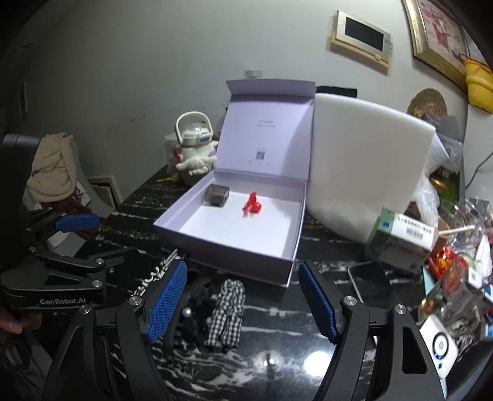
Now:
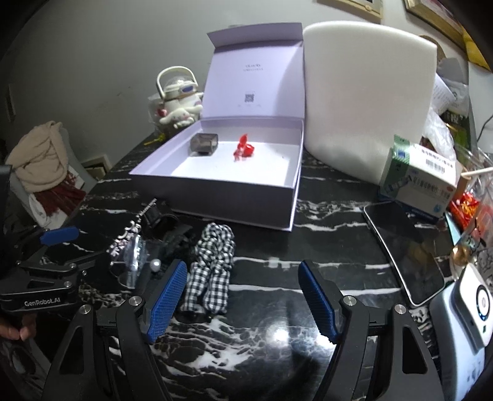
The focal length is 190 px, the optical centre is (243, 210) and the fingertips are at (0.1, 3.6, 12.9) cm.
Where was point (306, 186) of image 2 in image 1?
[303, 246]
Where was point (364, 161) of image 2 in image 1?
[354, 225]
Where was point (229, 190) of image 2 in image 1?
[239, 254]
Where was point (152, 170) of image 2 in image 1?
[171, 221]
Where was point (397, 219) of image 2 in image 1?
[374, 277]
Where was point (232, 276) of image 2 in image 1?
[243, 321]
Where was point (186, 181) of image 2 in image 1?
[203, 241]
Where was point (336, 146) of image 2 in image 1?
[332, 210]
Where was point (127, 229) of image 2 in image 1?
[153, 274]
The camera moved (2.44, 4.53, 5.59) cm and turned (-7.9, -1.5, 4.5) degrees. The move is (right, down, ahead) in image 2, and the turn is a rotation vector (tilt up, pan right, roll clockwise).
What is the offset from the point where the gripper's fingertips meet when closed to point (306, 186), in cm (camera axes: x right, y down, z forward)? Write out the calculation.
Match in image 1: (303, 246)
Lens distortion: too large to triangulate
Depth ≈ 26.4 cm
Right of the camera ≈ 9.3 cm
Down from the camera ≈ -3.5 cm
Offset = (right, down, depth) − fingertips = (9.3, -3.5, 26.4) − (0.1, 3.6, 12.9) = (9.2, -7.1, 13.5) cm
Between the fingers? no
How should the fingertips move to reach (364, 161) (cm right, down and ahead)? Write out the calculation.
Match in image 1: (354, 225)
Lens distortion: too large to triangulate
Depth ≈ 24.6 cm
Right of the camera ≈ 18.9 cm
Down from the camera ≈ -7.7 cm
Offset = (right, down, depth) − fingertips = (18.9, -7.7, 24.6) − (0.1, 3.6, 12.9) = (18.8, -11.3, 11.7) cm
Between the fingers? no
